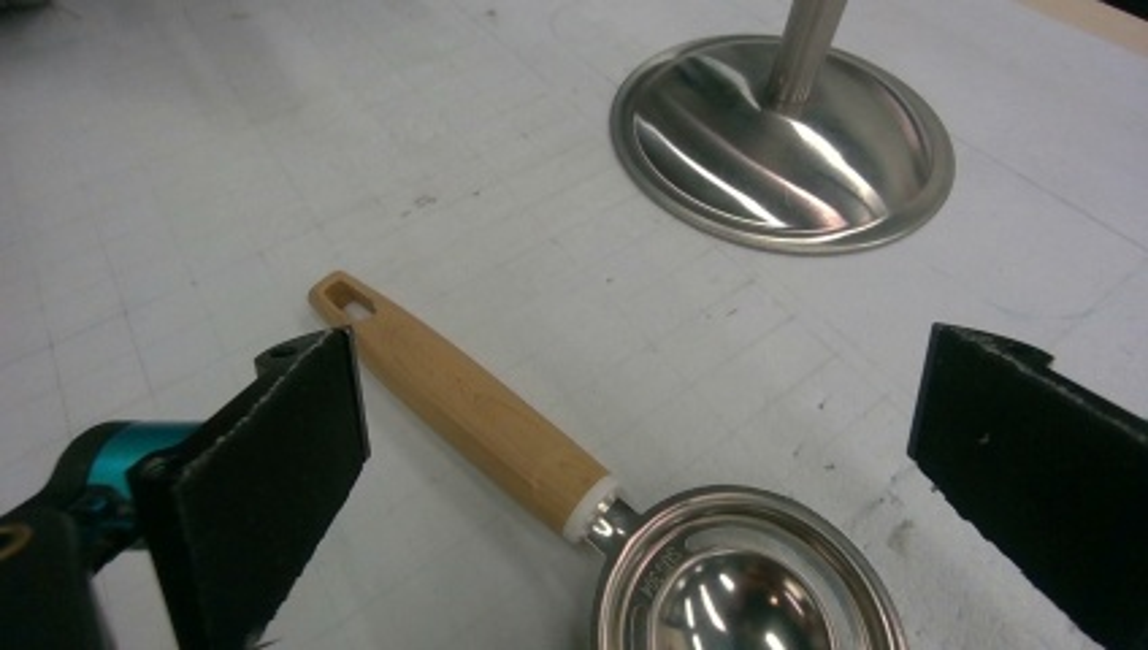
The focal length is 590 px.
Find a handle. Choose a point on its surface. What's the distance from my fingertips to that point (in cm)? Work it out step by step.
Where the fingertips would meet: at (619, 358), depth ≈ 11.2 cm
Handle: at (480, 415), depth ≈ 16.2 cm
Ahead = object depth - fingertip depth = 16.2 - 11.2 = 5.0 cm
Right of the fingertips ≈ -3.4 cm
Down from the fingertips ≈ 1.9 cm
Distance = sqrt(ahead^2 + right^2 + down^2) = sqrt(5.0^2 + (-3.4)^2 + 1.9^2) = 6.3 cm
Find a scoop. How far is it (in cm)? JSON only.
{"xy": [732, 572], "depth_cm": 14.9}
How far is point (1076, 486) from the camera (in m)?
0.07
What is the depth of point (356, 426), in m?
0.08
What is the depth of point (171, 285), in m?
0.21
